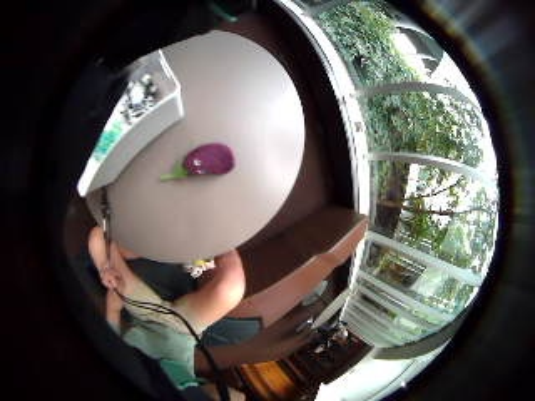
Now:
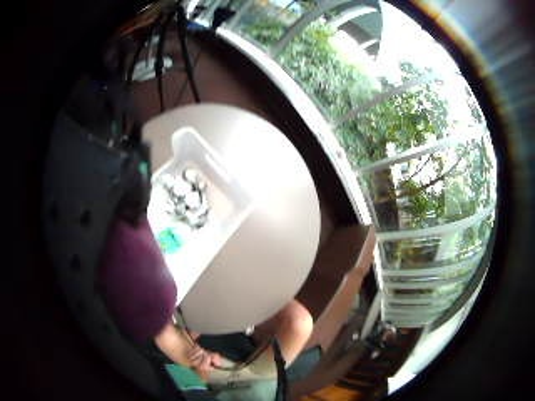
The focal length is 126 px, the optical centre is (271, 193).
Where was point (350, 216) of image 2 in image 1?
[347, 198]
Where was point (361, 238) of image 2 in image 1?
[349, 225]
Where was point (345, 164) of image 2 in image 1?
[361, 141]
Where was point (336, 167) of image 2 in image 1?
[350, 139]
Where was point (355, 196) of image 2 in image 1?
[360, 180]
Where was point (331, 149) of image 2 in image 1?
[352, 120]
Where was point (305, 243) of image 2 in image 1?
[265, 192]
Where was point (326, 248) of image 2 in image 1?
[308, 221]
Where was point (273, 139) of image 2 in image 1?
[264, 63]
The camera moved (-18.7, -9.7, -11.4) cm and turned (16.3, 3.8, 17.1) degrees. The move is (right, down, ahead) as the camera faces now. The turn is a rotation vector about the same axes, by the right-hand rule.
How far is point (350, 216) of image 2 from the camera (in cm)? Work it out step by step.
In image 1: (347, 198)
Lens distortion: too large to triangulate
Depth by eye ≈ 143.6 cm
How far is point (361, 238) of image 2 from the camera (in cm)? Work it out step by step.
In image 1: (349, 225)
Lens distortion: too large to triangulate
Depth by eye ≈ 101.9 cm
